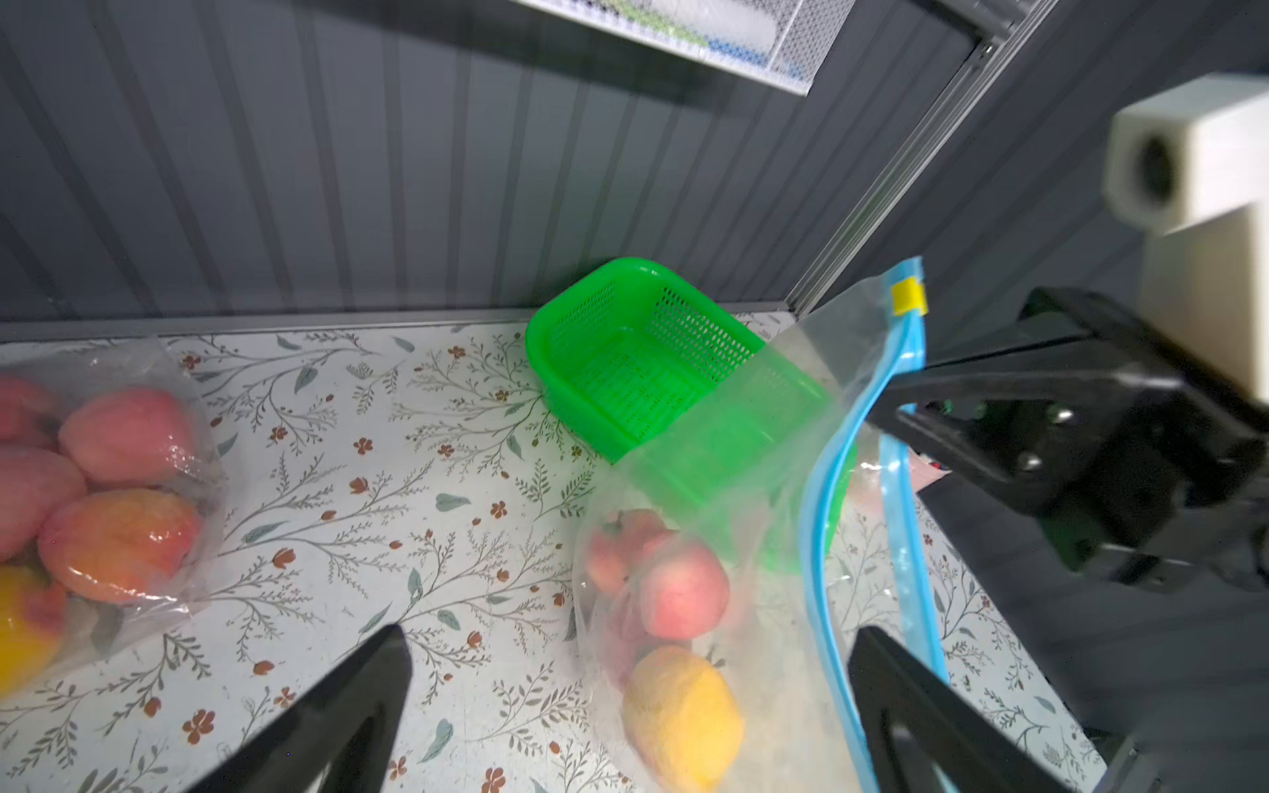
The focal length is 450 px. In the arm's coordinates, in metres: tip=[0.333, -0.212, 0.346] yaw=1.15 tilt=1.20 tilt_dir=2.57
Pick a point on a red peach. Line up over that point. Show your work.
Red peach: at (116, 540)
Spot straight below the gripper: (483, 757)
Error right in the image ≈ -0.256 m
Error up in the image ≈ 0.097 m
Image right, in the arm's axes = (cos(yaw), sin(yaw)) = (cos(1.15), sin(1.15)) = (0.408, 0.913)
Image up, in the arm's axes = (-sin(yaw), cos(yaw)) = (-0.913, 0.408)
Move = error right × image right + error up × image up = -0.256 × (0.408, 0.913) + 0.097 × (-0.913, 0.408) = (-0.193, -0.194) m
New position = tip + move = (0.333, -0.212) + (-0.193, -0.194) = (0.140, -0.406) m
Distance to move = √((-0.193)² + (-0.194)²) = 0.274 m
Lined up before the move (within 0.02 m)? 0.274 ≥ 0.02, so no
